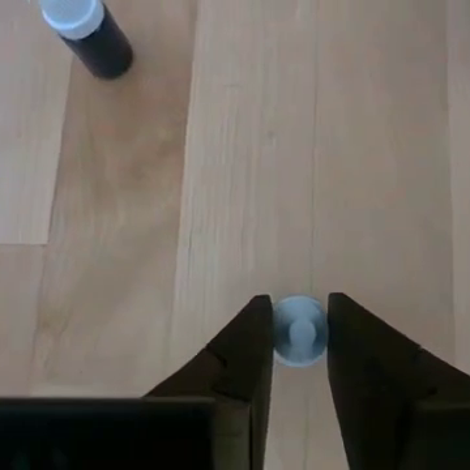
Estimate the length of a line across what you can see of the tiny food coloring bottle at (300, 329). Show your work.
Physical span ≈ 1.6 cm
Opposite edges: (299, 295), (302, 365)
Span in pixels = sqrt((302 - 299)^2 + (365 - 295)^2) = 70 px
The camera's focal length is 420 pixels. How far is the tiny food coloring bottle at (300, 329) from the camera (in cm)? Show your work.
Distance from the camera = focal length * physical span / span in pixels = 420 * 1.6 / 70 = 9.6 cm
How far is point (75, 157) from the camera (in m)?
0.16
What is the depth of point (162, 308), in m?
0.14
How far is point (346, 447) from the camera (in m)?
0.09
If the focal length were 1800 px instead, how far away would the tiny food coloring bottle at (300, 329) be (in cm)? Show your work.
Distance from the camera = focal length * physical span / span in pixels = 1800 * 1.6 / 70 = 41.1 cm
